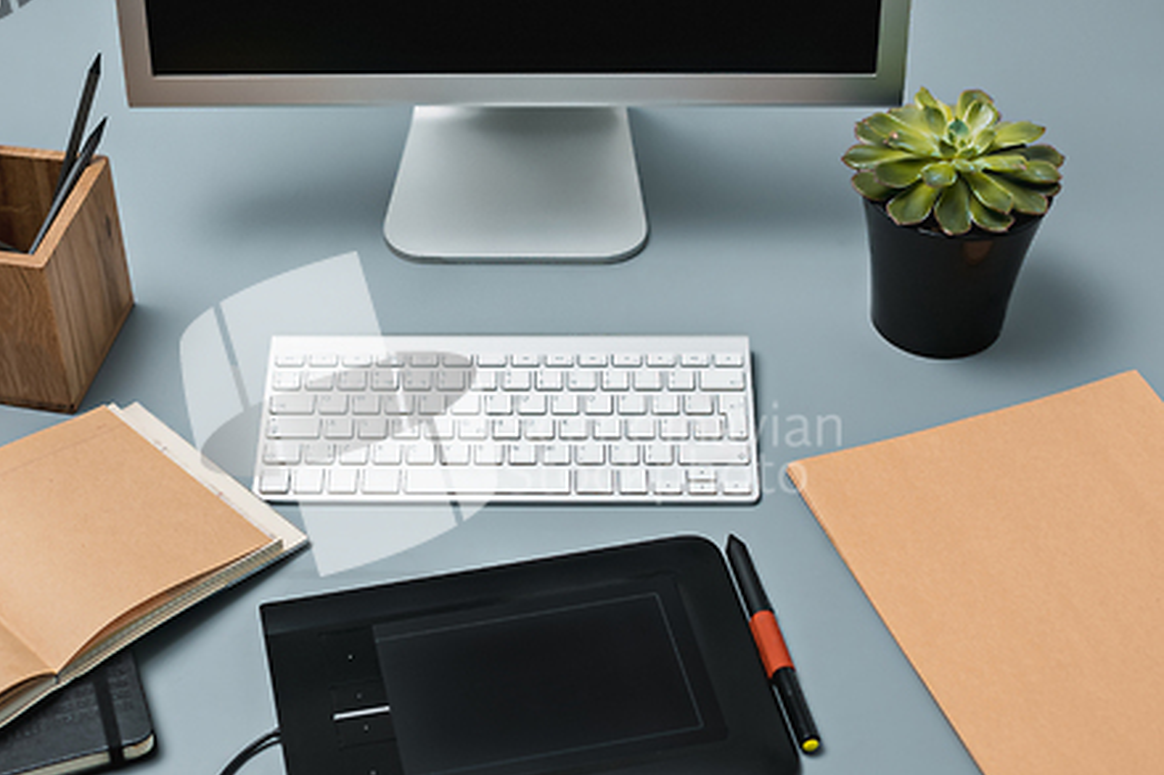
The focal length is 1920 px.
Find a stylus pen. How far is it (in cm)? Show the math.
Position in the image: (773, 646)
Edges: (731, 538), (813, 752)
Apparent size = sqrt((813 - 731)^2 + (752 - 538)^2) = 229 px
Physical size ≈ 11.9 cm
Distance from the camera = focal length * physical size / apparent size = 1920 * 11.9 / 229 = 99.8 cm
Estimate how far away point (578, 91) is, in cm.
120.6
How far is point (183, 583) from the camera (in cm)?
101.5
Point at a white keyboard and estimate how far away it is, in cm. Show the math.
Position in the image: (509, 421)
Edges: (260, 421), (752, 421)
Apparent size = 752 - 260 = 492 px
Physical size ≈ 28.7 cm
Distance from the camera = focal length * physical size / apparent size = 1920 * 28.7 / 492 = 112.0 cm
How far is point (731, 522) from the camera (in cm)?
107.5
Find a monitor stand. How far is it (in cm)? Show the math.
Position in the image: (517, 186)
Edges: (392, 191), (638, 186)
Apparent size = sqrt((638 - 392)^2 + (191 - 186)^2) = 246 px
Physical size ≈ 16.4 cm
Distance from the camera = focal length * physical size / apparent size = 1920 * 16.4 / 246 = 128.0 cm
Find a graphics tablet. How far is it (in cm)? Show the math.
Position in the image: (522, 702)
Edges: (284, 728), (760, 675)
Apparent size = sqrt((760 - 284)^2 + (728 - 675)^2) = 479 px
Physical size ≈ 24.5 cm
Distance from the camera = focal length * physical size / apparent size = 1920 * 24.5 / 479 = 98.2 cm
